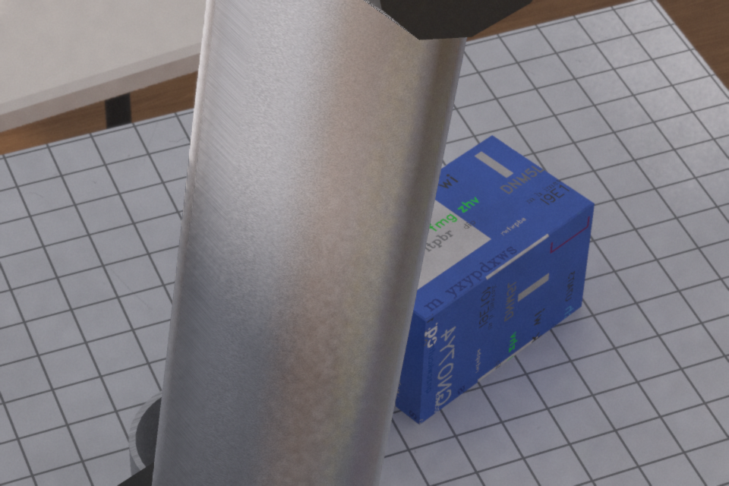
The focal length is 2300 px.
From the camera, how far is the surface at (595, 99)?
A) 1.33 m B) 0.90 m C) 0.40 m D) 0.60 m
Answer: A) 1.33 m
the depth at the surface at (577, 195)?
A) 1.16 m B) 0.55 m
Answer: A) 1.16 m
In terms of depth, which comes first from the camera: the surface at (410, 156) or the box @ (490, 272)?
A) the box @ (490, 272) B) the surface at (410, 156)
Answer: B) the surface at (410, 156)
